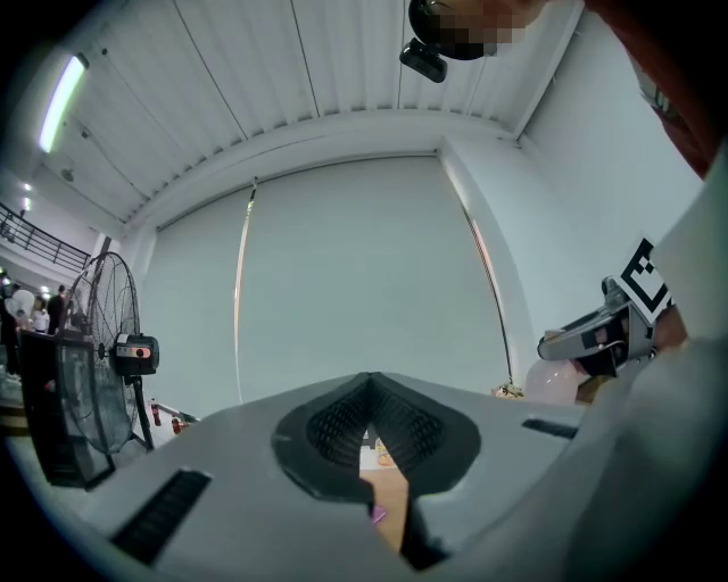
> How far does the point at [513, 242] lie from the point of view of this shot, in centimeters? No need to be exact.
It's 85 cm away.
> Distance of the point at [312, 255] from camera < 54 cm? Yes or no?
no
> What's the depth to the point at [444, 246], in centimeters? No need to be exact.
It's roughly 109 cm from the lens.
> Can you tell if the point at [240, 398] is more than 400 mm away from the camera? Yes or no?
yes
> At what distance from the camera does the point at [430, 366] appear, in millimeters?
I'd say 888 mm.
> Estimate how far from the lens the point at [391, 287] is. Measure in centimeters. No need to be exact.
It's about 102 cm away.
